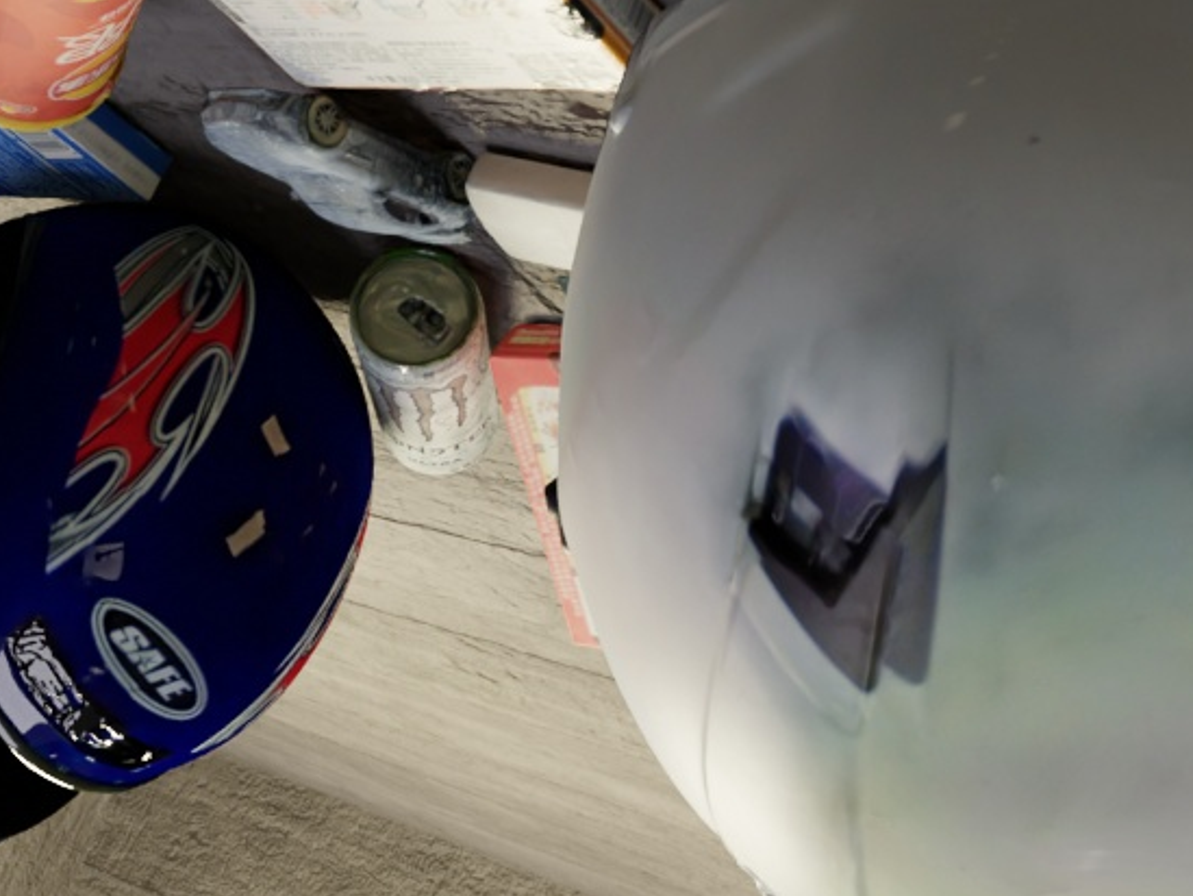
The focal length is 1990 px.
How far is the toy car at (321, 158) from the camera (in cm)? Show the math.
Edges: (211, 92), (470, 241)
True size ≈ 11.0 cm
Apparent size = √((470 - 211)² + (241 - 92)²) = 299 px
Distance from the camera = focal length × true size / apparent size = 1990 × 11.0 / 299 = 73.2 cm
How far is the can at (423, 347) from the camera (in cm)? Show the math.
Edges: (412, 246), (433, 476)
True size ≈ 10.3 cm
Apparent size = √((433 - 412)² + (476 - 246)²) = 231 px
Distance from the camera = focal length × true size / apparent size = 1990 × 10.3 / 231 = 88.7 cm
